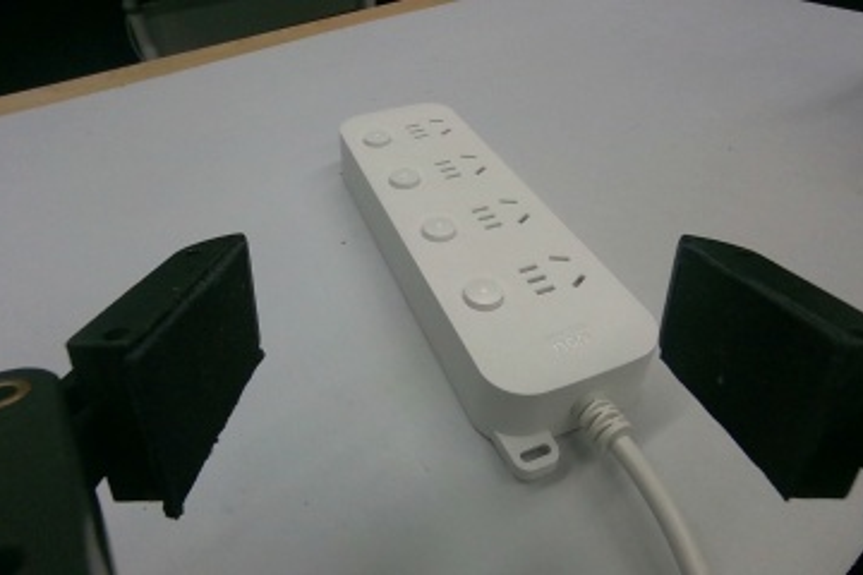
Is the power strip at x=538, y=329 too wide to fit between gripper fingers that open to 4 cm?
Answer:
yes
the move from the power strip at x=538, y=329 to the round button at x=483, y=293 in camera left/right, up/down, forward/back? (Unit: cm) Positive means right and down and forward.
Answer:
(-1.8, -1.2, 1.1)
